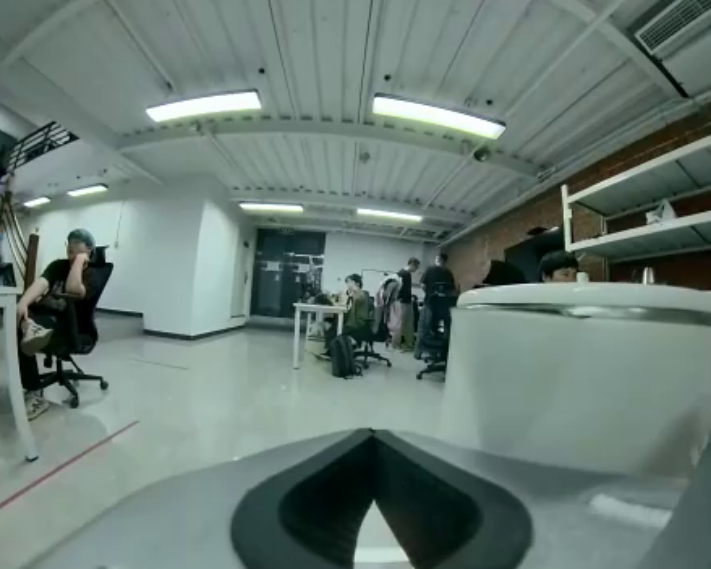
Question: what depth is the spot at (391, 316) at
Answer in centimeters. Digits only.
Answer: 329.5

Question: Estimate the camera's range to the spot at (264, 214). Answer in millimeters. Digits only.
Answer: 4967

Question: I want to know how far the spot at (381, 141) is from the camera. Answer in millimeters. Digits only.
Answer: 2659

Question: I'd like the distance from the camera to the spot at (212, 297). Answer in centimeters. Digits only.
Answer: 422.2

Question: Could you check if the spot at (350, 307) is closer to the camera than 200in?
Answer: Yep.

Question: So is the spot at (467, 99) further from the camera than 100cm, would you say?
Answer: Yep.

